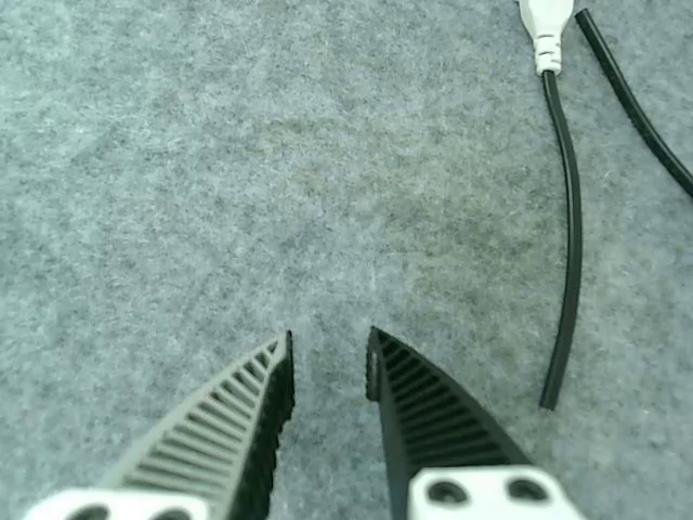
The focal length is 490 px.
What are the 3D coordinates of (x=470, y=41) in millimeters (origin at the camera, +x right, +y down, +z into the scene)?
(50, -87, 195)

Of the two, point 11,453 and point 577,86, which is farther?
point 577,86

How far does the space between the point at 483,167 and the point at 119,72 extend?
0.439 ft

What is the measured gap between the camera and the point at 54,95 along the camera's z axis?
0.165 m

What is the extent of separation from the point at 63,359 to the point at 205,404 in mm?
72

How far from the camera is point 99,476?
13.9 cm

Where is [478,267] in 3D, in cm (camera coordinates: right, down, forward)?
(4.7, 0.2, 17.0)

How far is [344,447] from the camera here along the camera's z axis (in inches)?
5.88

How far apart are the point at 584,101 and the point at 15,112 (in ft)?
0.681

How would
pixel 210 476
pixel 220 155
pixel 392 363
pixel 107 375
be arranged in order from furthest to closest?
1. pixel 220 155
2. pixel 107 375
3. pixel 392 363
4. pixel 210 476

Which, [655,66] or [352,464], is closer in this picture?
[352,464]

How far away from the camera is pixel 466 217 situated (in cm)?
17.5

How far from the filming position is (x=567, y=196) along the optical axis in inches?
6.95

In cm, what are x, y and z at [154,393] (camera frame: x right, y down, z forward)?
(-5.7, 4.0, 14.6)

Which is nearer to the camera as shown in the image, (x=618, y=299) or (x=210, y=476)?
(x=210, y=476)

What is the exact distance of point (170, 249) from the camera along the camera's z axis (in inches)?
6.19

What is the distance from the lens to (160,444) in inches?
3.42

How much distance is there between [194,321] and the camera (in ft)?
0.501

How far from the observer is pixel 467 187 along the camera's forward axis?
7.00 inches

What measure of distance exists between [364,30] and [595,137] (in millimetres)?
99

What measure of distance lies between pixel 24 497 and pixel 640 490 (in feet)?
0.612

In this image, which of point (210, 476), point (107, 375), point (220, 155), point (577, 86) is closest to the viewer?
point (210, 476)

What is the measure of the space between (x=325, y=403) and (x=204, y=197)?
0.078 metres
